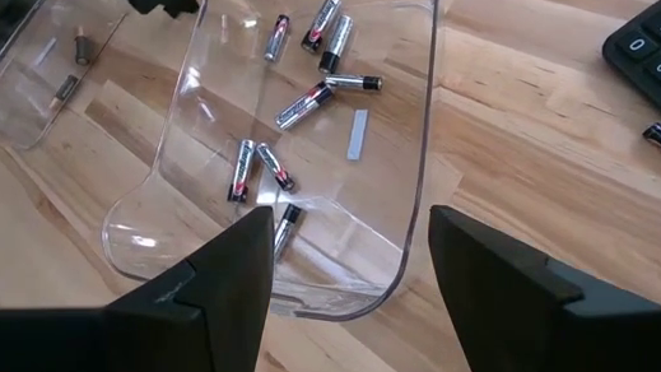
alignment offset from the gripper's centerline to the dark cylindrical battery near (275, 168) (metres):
left 0.041, down 0.068
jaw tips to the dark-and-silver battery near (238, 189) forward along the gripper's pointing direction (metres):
0.197
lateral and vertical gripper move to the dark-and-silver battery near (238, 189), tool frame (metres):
left 0.070, down 0.084
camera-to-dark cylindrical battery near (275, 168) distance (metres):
0.320
